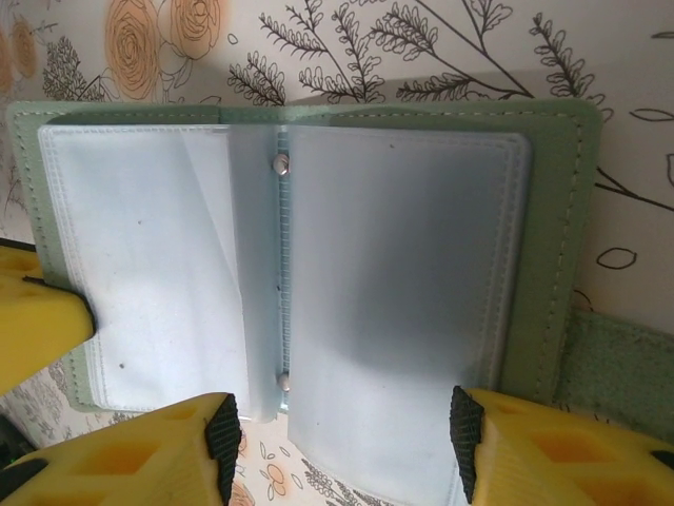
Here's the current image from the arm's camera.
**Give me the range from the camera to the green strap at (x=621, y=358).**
approximately 8.2 cm

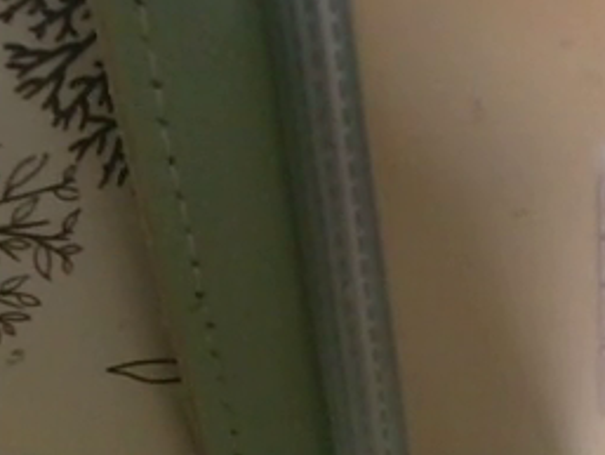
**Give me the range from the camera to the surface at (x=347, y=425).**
approximately 8.3 cm

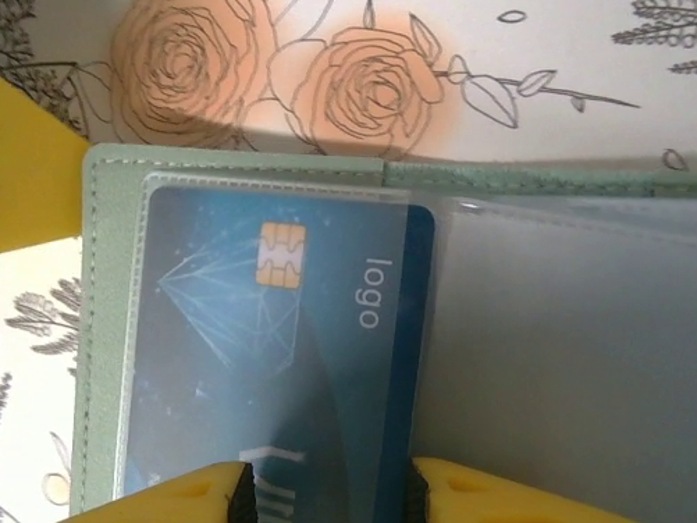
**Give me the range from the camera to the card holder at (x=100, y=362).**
approximately 11.1 cm

